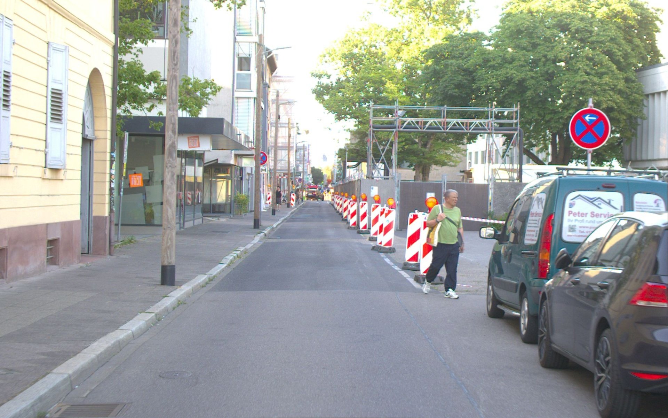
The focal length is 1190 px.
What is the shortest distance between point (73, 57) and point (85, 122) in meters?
2.05

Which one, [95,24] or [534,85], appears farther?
[534,85]

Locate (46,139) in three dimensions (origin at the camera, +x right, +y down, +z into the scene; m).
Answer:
(-4.49, -1.01, 18.77)

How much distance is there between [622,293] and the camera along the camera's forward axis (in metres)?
8.29

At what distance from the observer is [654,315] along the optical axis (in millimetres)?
7717

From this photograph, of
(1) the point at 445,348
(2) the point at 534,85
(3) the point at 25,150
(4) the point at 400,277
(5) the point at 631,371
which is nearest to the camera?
(5) the point at 631,371

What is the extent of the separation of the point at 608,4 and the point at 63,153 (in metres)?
58.9

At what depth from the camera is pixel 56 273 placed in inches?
756

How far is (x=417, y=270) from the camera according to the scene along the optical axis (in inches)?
971

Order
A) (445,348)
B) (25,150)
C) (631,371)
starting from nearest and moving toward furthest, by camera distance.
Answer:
(631,371), (445,348), (25,150)

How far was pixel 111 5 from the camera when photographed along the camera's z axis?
2371 centimetres

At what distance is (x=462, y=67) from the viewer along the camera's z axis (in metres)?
72.4

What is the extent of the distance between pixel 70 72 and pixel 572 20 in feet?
185

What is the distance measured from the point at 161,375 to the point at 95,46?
1326 centimetres

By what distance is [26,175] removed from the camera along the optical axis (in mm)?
17480

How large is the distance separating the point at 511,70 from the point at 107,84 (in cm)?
4875

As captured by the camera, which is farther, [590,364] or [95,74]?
[95,74]

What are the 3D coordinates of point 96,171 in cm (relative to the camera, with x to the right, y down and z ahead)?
(-489, -68, 2478)

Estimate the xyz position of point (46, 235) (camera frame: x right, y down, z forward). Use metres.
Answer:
(-4.49, 0.49, 18.75)

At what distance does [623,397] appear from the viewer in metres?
7.91

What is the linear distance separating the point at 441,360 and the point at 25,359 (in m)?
3.72

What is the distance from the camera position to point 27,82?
17436mm

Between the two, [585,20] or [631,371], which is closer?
[631,371]
